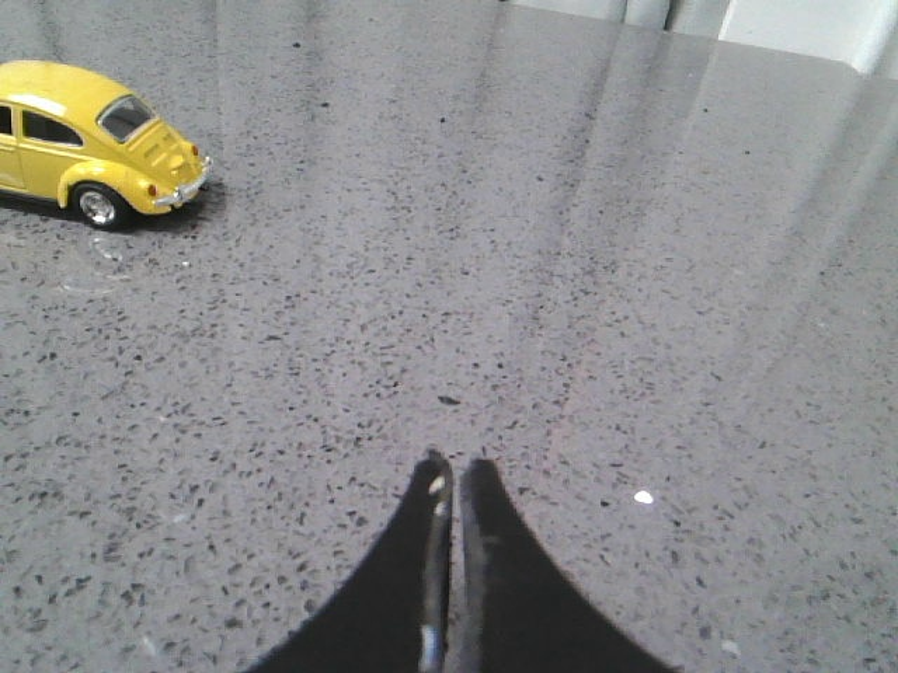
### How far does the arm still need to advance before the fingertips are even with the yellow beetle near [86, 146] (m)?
0.146 metres.

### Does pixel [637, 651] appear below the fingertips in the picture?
Yep.

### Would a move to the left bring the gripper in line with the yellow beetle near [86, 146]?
yep

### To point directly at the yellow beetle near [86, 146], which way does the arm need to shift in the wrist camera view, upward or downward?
It's up.

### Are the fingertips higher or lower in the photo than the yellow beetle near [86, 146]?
In the photo, the fingertips appear lower than the yellow beetle near [86, 146].

